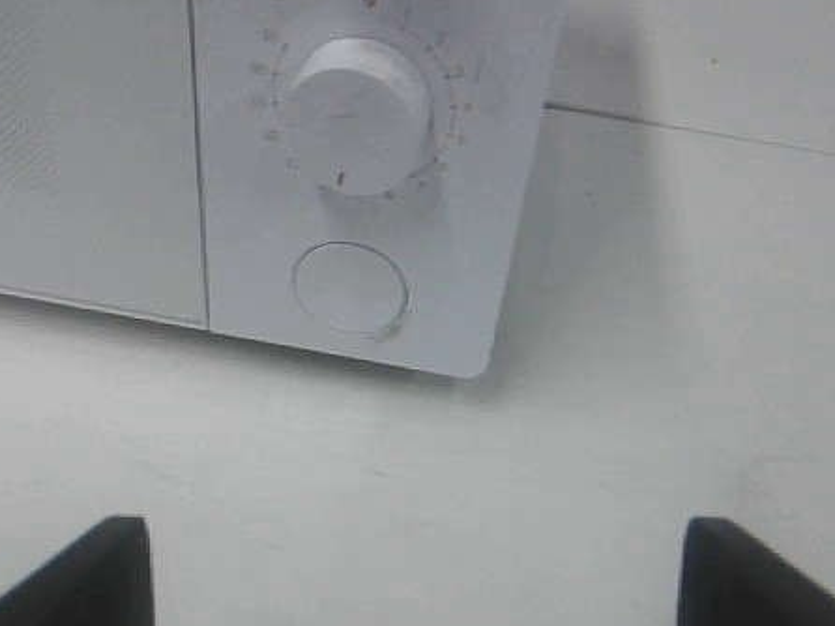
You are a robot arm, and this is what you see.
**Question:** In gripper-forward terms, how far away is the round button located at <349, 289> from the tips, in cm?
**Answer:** 17.4 centimeters from the fingertips.

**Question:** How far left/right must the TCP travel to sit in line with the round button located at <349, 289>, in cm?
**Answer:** Close to 1.8 centimeters left.

